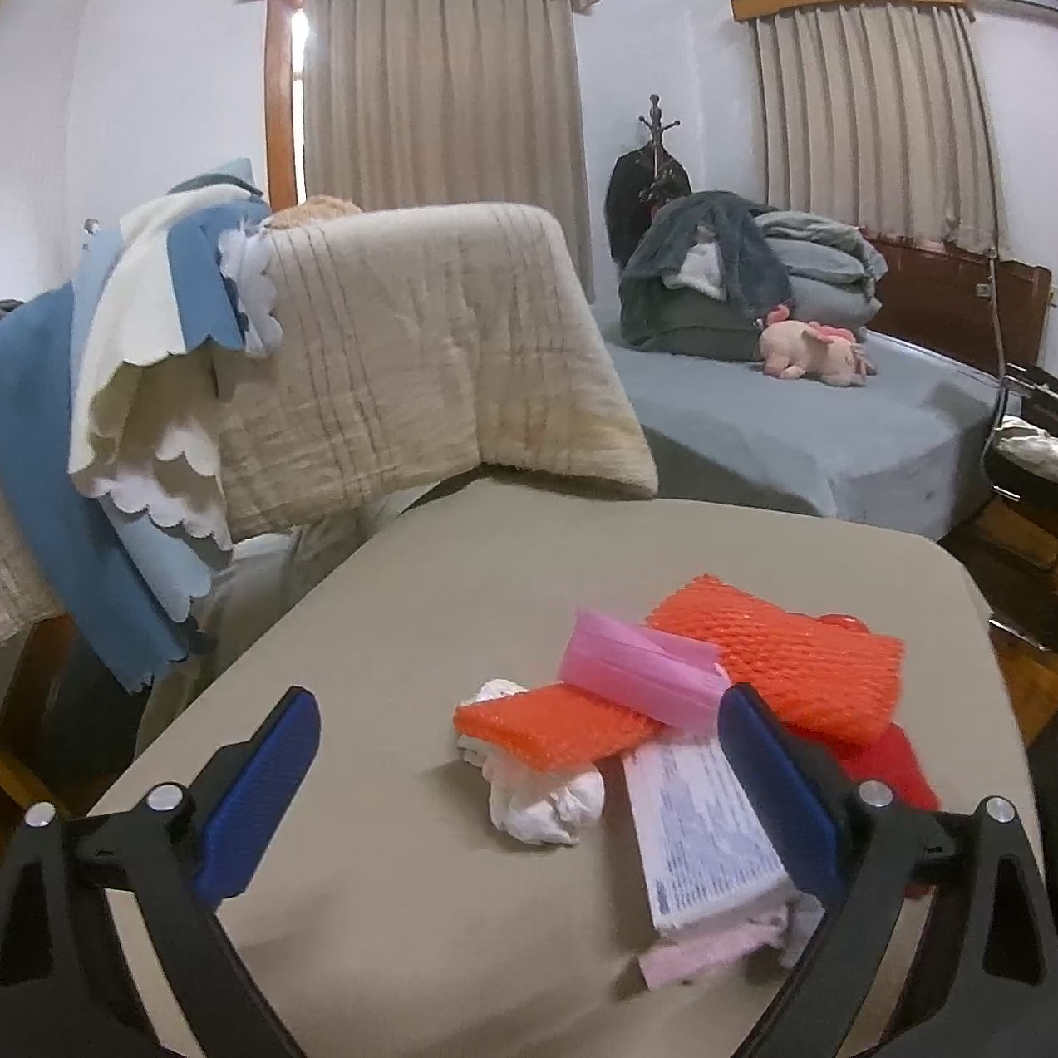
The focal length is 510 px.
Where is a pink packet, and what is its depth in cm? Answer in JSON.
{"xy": [644, 668], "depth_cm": 21.8}
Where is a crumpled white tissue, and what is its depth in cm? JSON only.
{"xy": [544, 801], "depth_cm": 20.4}
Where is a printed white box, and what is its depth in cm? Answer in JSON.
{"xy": [702, 843], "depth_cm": 16.4}
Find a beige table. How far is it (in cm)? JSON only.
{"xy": [386, 610], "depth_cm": 37.8}
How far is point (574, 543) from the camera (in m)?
0.439
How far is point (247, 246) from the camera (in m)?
0.320
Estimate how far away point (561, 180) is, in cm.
215.8
